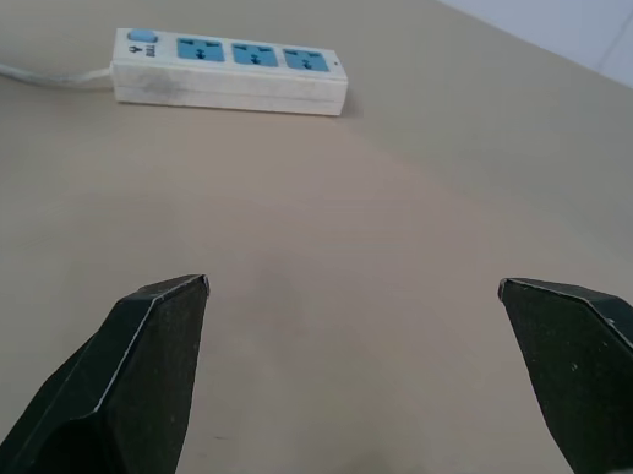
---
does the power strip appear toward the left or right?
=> Left
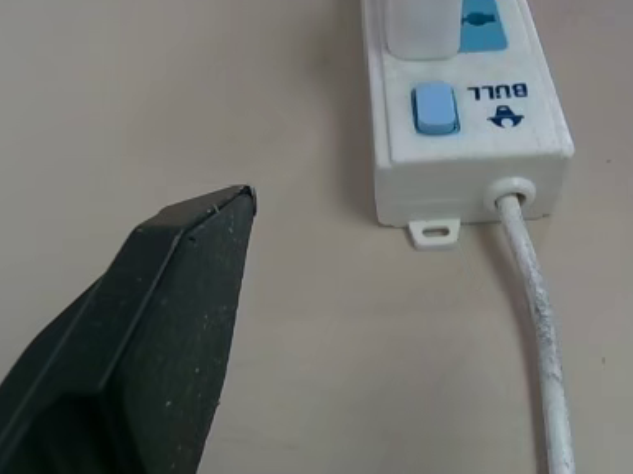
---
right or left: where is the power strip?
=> Right
